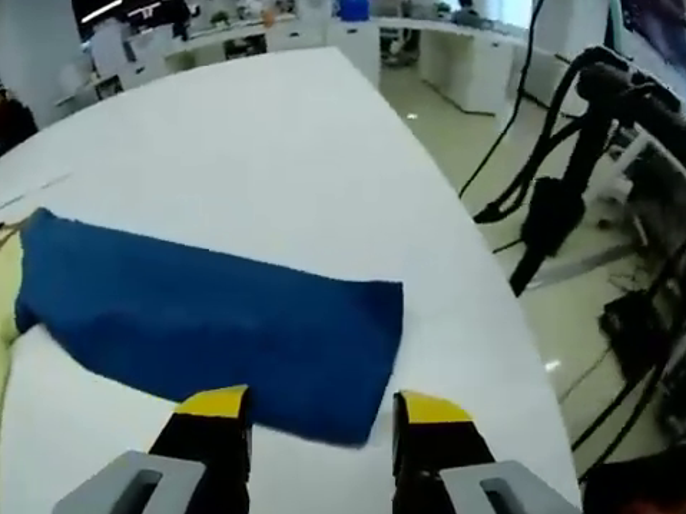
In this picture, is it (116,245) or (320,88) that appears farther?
(320,88)

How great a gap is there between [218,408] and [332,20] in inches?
95.97

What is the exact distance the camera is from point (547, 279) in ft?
3.71

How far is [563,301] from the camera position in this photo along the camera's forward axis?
1.06 m

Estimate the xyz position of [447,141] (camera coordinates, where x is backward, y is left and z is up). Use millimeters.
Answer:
(-1930, -744, 801)

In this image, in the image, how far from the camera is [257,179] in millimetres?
255

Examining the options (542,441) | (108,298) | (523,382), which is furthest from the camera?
(108,298)

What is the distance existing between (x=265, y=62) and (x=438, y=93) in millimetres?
2605

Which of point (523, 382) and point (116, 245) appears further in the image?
point (116, 245)

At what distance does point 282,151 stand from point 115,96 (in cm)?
87.0

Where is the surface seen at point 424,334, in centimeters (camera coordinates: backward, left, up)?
(-15.3, -4.3, -4.1)

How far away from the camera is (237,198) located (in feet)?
0.78

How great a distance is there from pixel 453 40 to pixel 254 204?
9.204 feet

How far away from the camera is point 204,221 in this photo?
0.715ft

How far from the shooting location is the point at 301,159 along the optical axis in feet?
0.91

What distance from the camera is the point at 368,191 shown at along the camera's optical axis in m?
0.24

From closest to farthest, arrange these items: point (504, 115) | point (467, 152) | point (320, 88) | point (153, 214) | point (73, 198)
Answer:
point (153, 214) → point (73, 198) → point (320, 88) → point (467, 152) → point (504, 115)

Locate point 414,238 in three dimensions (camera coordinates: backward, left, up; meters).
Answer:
(-0.201, -0.048, 0.012)

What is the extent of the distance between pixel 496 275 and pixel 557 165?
232.4 cm

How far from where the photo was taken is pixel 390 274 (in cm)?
18.0

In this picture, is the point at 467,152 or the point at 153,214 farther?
the point at 467,152

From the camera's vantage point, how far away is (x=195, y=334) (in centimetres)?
14.7

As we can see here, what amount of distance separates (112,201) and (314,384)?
0.28 m
